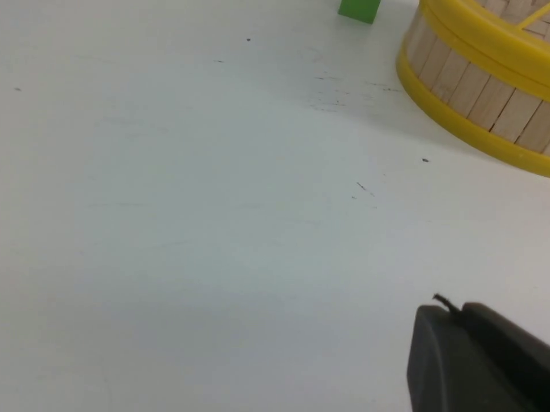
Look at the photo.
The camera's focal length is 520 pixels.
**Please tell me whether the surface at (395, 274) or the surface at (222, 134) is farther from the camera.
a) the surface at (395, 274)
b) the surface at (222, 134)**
b

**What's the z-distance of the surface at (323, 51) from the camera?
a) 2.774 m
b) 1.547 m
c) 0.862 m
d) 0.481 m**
d

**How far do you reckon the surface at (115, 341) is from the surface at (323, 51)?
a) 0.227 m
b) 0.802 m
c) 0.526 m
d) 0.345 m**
d

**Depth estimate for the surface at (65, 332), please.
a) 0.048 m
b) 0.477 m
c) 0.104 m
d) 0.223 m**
d

